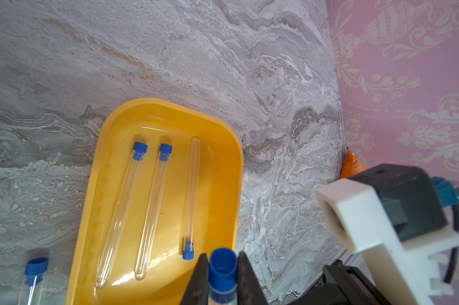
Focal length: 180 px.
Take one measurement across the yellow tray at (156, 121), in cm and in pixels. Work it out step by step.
Actual size ≈ 16.5 cm
Opposite edges: (84, 205), (236, 235)
Apparent size = sqrt((236 - 84)^2 + (235 - 205)^2) = 155 px
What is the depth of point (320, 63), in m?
0.48
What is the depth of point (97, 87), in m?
0.21
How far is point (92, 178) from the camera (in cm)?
15.5
